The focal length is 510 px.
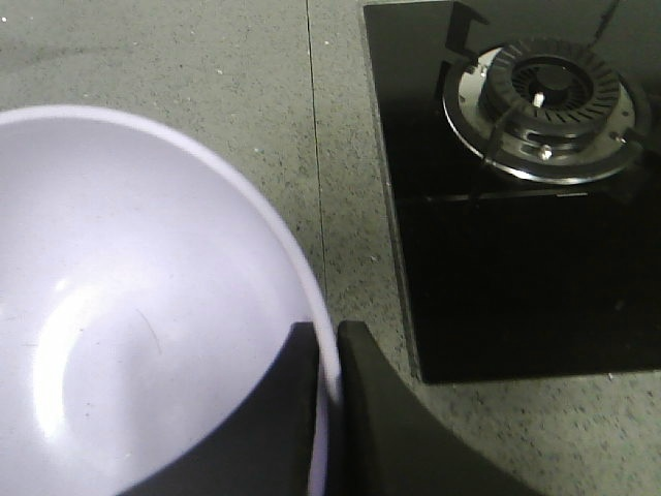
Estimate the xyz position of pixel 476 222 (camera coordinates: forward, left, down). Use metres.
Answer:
(0.393, -0.111, -0.007)

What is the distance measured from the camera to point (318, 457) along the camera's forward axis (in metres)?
0.102

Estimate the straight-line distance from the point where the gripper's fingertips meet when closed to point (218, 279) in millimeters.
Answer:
49

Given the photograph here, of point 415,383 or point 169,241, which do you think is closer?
point 169,241

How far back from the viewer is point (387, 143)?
439 millimetres

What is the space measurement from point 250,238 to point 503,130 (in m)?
0.340

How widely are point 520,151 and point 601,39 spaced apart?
18.5cm

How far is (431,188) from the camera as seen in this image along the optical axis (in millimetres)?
408

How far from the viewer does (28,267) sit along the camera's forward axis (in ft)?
0.508

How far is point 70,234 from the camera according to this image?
156 mm

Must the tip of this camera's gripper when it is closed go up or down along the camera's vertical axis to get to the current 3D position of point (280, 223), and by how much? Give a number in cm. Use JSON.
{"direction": "up", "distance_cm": 3.2}

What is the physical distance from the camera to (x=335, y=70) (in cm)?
50.3

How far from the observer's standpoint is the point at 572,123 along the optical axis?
41.0cm

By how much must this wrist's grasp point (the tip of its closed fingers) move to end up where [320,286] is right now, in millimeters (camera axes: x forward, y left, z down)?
(245, 8, 10)

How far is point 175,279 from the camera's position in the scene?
15.7 cm

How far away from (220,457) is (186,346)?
0.094 metres

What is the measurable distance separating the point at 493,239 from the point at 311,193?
0.146 metres

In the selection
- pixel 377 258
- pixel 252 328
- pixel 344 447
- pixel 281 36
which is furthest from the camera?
pixel 281 36

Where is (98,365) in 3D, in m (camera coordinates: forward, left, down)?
(0.157, 0.072, 0.041)

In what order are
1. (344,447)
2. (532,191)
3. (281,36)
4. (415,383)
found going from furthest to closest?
(281,36), (532,191), (415,383), (344,447)

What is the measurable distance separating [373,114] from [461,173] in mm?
101

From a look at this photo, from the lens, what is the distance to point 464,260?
0.374 meters

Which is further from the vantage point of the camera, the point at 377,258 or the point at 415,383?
the point at 377,258

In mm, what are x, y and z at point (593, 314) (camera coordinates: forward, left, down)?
(354, -179, 57)

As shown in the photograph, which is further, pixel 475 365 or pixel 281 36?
pixel 281 36

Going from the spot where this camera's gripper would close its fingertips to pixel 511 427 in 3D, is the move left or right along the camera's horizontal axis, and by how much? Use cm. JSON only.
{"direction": "right", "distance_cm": 11.0}

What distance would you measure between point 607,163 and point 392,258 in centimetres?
19.8
